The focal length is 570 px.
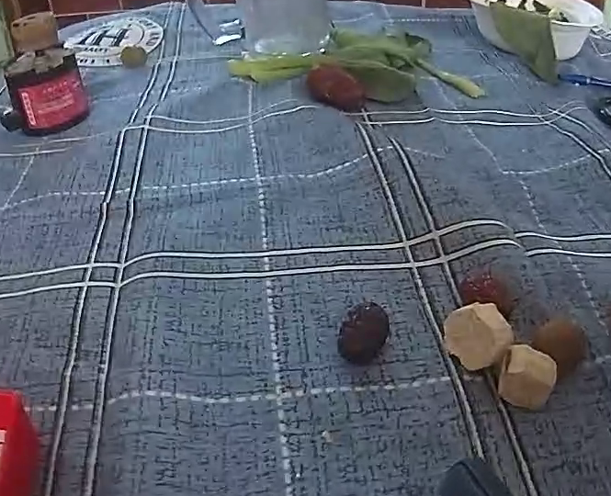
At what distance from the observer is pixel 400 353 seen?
0.220m

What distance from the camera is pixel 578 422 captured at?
0.626 ft

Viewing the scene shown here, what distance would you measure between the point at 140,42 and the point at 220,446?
1.514ft

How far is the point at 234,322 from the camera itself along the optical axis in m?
0.234

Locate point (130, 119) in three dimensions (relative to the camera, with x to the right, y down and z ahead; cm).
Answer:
(-12.5, -9.5, 39.3)

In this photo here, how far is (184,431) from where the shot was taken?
190mm

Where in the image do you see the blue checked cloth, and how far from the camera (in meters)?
(182,248), 0.270 meters

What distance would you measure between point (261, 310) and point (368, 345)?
51mm

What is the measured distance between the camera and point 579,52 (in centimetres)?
51.8

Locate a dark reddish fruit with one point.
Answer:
(363,331)

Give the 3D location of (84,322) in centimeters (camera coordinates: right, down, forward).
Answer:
(-9.5, 3.2, 23.2)

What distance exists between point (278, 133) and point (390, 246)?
127 mm

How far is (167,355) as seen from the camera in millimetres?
217

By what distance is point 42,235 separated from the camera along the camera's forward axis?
287 millimetres

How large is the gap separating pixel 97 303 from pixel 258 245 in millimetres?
82

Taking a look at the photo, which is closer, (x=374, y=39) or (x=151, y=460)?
(x=151, y=460)

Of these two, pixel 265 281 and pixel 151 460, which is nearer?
pixel 151 460

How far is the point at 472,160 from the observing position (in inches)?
13.32

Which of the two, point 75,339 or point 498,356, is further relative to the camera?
point 75,339
